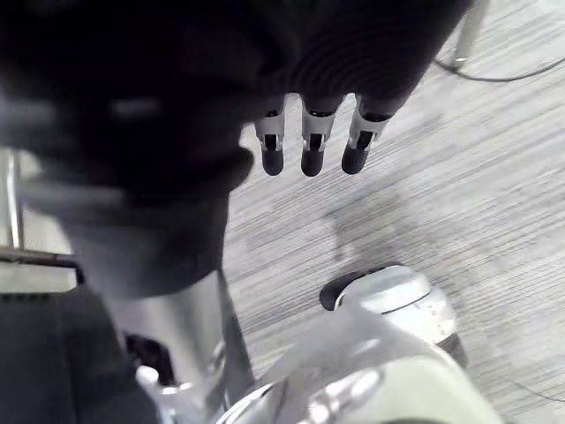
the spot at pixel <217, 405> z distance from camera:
158 mm
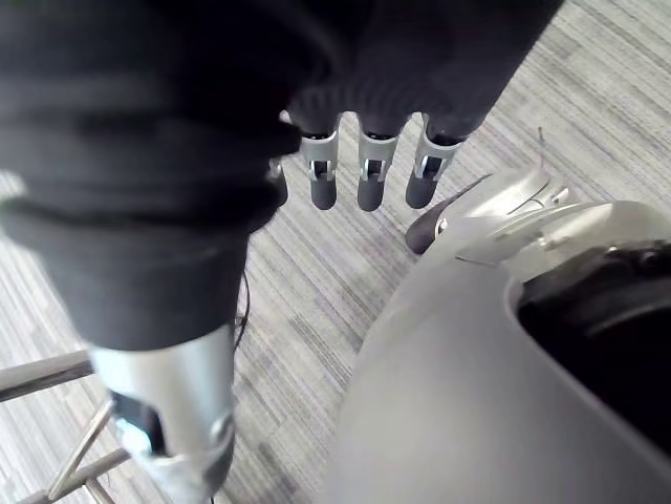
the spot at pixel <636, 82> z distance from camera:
477 mm
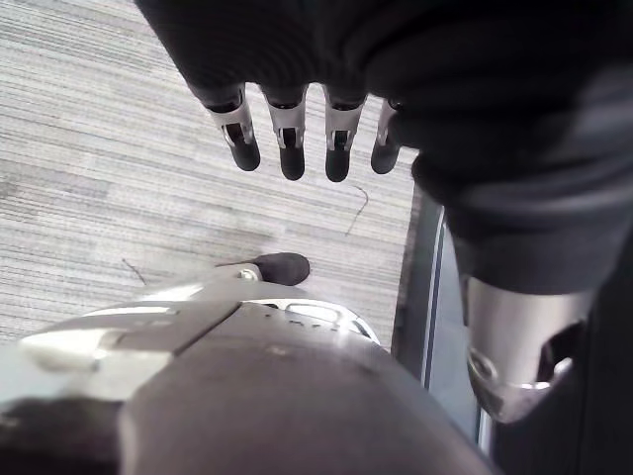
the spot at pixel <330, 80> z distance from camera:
88 mm
